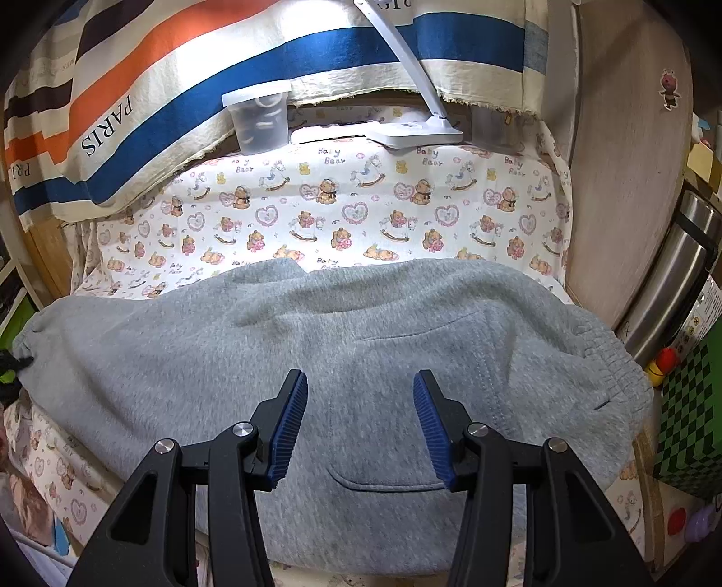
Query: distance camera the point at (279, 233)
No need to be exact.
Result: About 39 cm.
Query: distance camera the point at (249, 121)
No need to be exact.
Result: About 31 cm.
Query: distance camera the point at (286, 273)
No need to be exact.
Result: About 29 cm.
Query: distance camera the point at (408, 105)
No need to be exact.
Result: About 37 cm.
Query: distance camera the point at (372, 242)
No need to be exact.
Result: About 39 cm.
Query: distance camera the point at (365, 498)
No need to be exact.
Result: About 13 cm.
